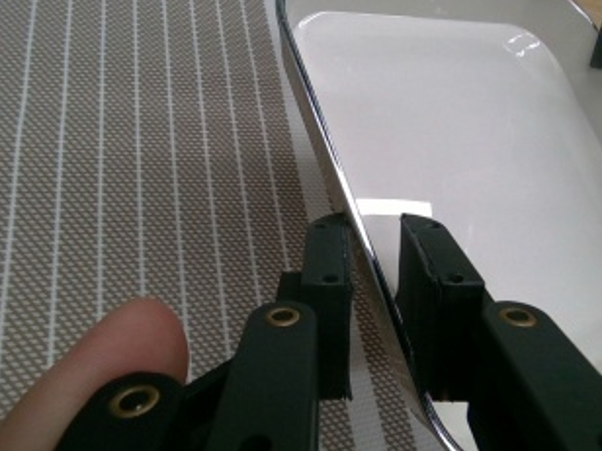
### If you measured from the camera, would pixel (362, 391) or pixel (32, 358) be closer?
pixel (32, 358)

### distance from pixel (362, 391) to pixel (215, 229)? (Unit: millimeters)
79

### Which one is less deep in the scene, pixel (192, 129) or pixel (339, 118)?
pixel (339, 118)

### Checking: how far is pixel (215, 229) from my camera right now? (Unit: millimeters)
160

